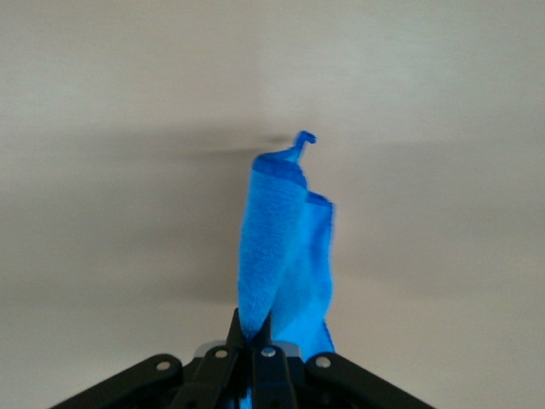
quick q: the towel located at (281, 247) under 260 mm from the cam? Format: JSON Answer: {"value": true}
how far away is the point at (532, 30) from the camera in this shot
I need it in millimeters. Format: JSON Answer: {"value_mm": 284}
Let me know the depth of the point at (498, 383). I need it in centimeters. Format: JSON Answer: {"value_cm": 39.5}
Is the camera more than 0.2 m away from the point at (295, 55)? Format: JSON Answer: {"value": true}
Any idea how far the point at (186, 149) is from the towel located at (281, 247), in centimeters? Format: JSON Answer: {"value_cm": 22.0}
